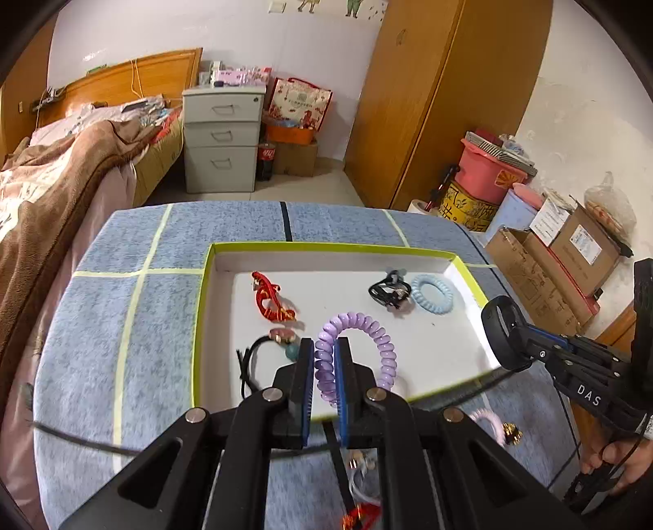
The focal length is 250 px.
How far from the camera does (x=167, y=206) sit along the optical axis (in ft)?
0.904

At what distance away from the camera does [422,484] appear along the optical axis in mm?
41

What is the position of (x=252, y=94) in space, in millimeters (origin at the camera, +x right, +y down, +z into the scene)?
(-311, -824, 856)

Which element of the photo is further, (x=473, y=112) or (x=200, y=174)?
(x=200, y=174)

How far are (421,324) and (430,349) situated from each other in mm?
28

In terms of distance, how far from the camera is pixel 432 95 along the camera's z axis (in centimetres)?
69.6

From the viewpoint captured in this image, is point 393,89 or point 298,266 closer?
point 298,266

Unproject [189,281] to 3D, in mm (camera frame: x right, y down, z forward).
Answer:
(-123, 0, 210)

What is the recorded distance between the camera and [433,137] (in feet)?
2.710

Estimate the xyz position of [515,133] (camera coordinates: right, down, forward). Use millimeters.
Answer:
(928, -710, 781)

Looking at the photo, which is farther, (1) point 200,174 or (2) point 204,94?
(1) point 200,174

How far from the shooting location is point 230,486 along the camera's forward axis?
0.129ft

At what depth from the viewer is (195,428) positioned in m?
0.058

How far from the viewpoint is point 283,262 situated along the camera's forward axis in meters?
0.235

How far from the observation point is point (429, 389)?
18.4 cm

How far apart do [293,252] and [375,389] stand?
0.169m

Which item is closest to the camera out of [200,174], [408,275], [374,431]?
[374,431]

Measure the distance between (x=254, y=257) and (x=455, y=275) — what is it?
23.3cm

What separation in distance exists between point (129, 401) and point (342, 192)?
1.506m

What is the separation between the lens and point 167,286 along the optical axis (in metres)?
0.199

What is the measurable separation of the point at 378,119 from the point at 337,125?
1.473 feet

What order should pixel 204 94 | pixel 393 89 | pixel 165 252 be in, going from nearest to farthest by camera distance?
pixel 165 252
pixel 204 94
pixel 393 89

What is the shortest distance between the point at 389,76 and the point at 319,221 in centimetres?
119.6
